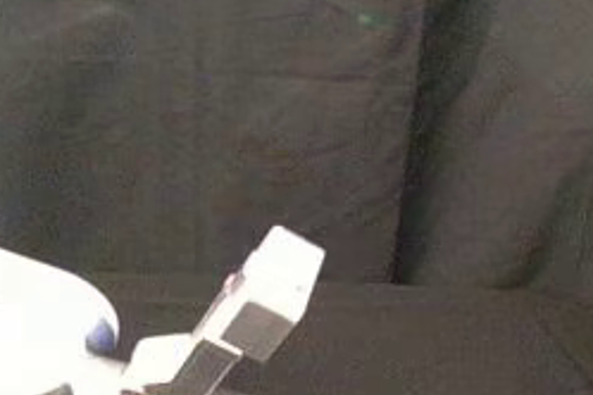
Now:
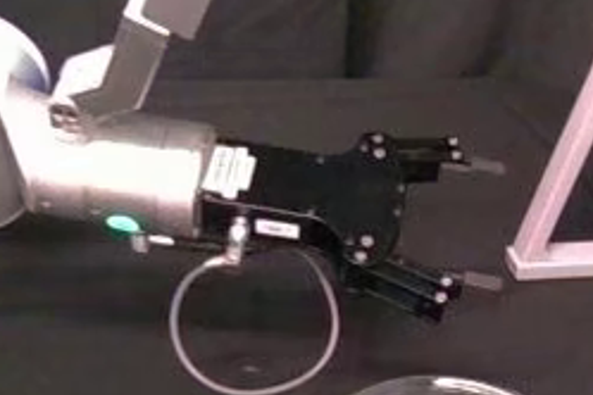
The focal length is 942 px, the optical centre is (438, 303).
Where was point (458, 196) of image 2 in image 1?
out of view
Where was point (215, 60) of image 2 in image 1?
hidden
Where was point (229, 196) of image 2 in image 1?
out of view
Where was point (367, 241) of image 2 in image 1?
out of view
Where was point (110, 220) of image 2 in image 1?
out of view
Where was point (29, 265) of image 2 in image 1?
out of view
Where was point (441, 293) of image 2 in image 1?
out of view
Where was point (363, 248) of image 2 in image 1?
out of view
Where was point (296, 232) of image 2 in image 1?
out of view
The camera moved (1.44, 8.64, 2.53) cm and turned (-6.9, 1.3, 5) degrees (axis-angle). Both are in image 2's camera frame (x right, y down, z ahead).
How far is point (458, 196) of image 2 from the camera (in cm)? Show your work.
In image 1: out of view, so can't triangulate
Depth ≈ 71.5 cm
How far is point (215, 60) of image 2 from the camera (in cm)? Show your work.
In image 1: hidden, so can't triangulate
Depth ≈ 84.1 cm
